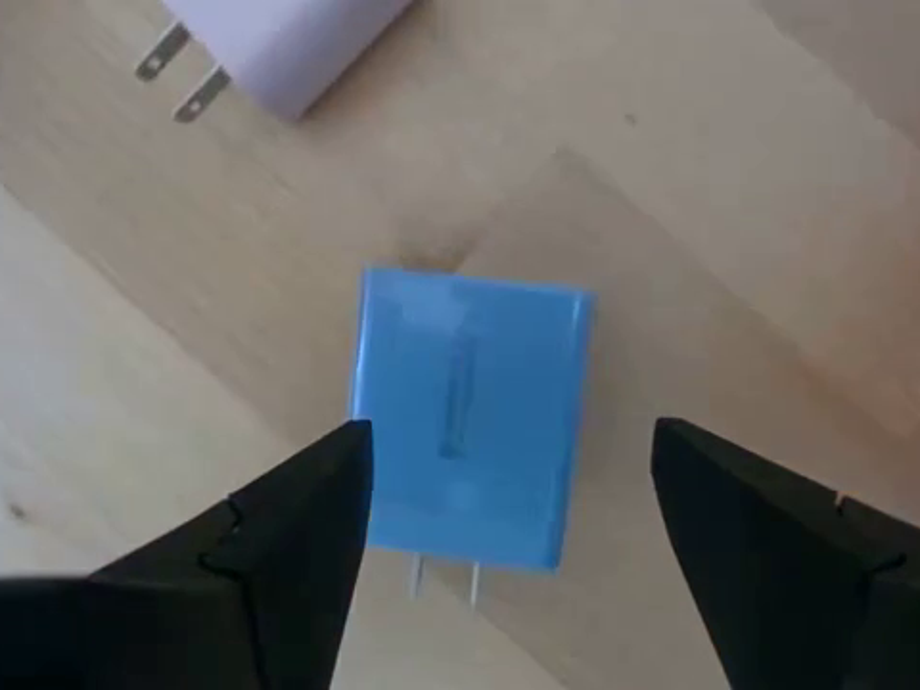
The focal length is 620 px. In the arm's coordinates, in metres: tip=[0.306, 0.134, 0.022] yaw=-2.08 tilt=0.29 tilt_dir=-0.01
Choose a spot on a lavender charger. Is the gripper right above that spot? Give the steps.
Lavender charger: pixel (307, 43)
Where the gripper would land: (521, 448)
Error right in the picture ≈ -0.043 m
Error up in the picture ≈ 0.075 m
Picture right, in the arm's axes = (cos(yaw), sin(yaw)) = (cos(-2.08), sin(-2.08)) = (-0.487, -0.873)
Picture up, in the arm's axes = (-sin(yaw), cos(yaw)) = (0.873, -0.487)
Move = error right × picture right + error up × picture up = -0.043 × (-0.487, -0.873) + 0.075 × (0.873, -0.487) = (0.086, 0.001) m
Target = tip + move = (0.306, 0.134) + (0.086, 0.001) = (0.392, 0.135) m
Distance to move = √(0.086² + 0.001²) = 0.086 m
Lined up (within 0.02 m)? 0.086 ≥ 0.02, so no
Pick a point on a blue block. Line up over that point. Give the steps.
Blue block: pixel (472, 414)
Where the gripper would land: (521, 448)
Error right in the picture ≈ -0.008 m
Error up in the picture ≈ 0.007 m
Picture right, in the arm's axes = (cos(yaw), sin(yaw)) = (cos(-2.08), sin(-2.08)) = (-0.487, -0.873)
Picture up, in the arm's axes = (-sin(yaw), cos(yaw)) = (0.873, -0.487)
Move = error right × picture right + error up × picture up = -0.008 × (-0.487, -0.873) + 0.007 × (0.873, -0.487) = (0.010, 0.004) m
Target = tip + move = (0.306, 0.134) + (0.010, 0.004) = (0.316, 0.138) m
Distance to move = √(0.010² + 0.004²) = 0.011 m
Already lined up (within 0.02 m)? 0.011 < 0.02, so yes
